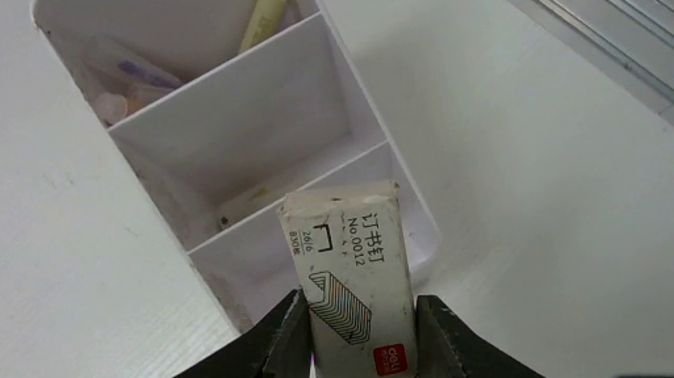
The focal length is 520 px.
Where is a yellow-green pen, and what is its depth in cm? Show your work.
Pixel: (267, 9)
Endpoints: (252, 10), (282, 21)
Size in pixels = √((282 - 252)² + (21 - 10)²) = 32 px
Real size ≈ 1.4 cm
Distance = focal length × real size / size in pixels = 520 × 1.4 / 32 = 22.8 cm
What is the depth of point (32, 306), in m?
0.30
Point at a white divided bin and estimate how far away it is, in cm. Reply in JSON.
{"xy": [243, 84], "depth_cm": 20.7}
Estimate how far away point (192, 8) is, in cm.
21.7
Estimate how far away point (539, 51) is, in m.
0.31
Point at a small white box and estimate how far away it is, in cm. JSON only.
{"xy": [348, 268], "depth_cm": 12.9}
